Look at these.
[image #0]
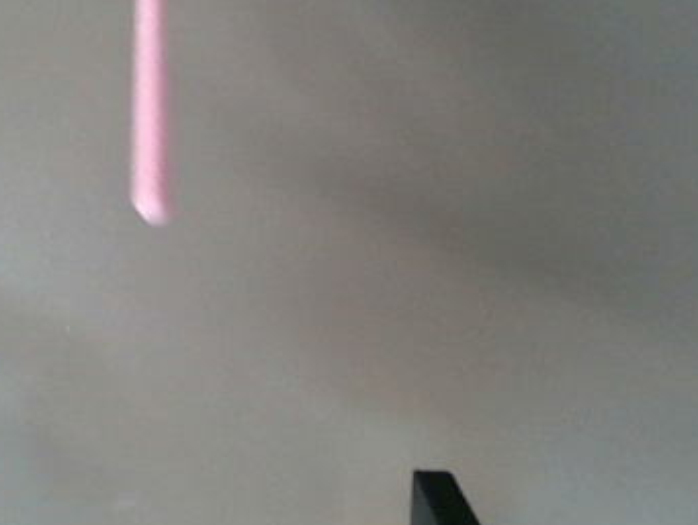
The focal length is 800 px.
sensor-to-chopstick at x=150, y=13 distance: 9.2 inches
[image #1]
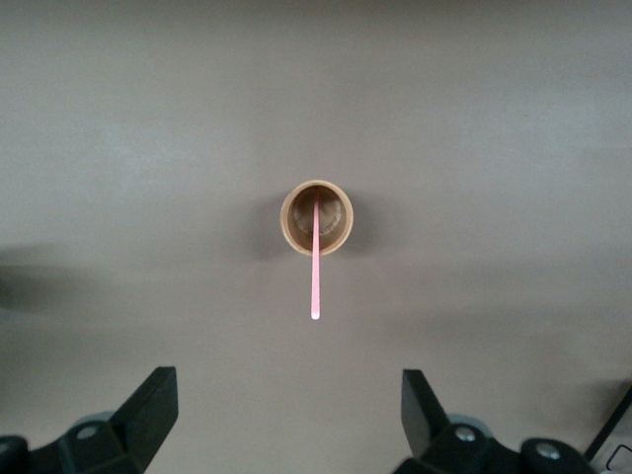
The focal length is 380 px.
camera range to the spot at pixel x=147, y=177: 21.0 inches
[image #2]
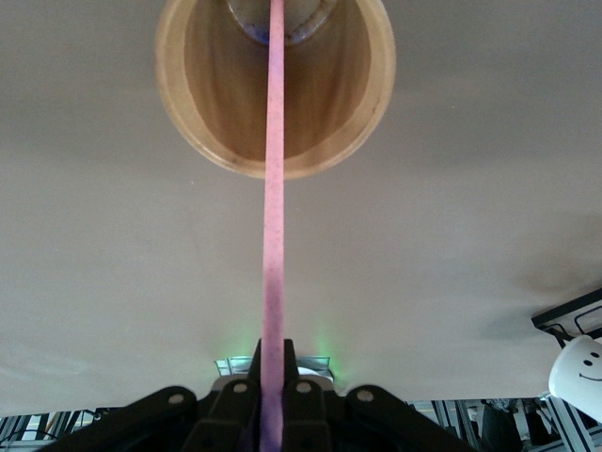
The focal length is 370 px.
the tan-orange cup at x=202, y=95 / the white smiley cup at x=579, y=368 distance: 21.1 inches
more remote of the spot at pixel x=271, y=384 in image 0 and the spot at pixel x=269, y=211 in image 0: the spot at pixel x=271, y=384 in image 0
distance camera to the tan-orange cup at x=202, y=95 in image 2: 5.7 inches
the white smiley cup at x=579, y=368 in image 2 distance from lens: 17.5 inches
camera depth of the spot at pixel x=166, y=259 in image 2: 15.8 inches
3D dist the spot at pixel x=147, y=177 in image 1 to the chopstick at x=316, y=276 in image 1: 11.9 inches
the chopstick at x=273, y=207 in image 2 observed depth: 5.3 inches
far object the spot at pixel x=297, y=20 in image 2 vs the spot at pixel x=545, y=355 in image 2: the spot at pixel x=545, y=355 in image 2
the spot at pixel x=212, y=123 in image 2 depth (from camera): 5.7 inches
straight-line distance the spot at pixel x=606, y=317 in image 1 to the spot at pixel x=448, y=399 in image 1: 10.2 inches
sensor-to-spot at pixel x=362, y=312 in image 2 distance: 19.9 inches
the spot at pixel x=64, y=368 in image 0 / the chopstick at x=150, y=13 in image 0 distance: 14.4 inches
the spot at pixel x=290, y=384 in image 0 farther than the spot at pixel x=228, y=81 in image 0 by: 5.2 inches
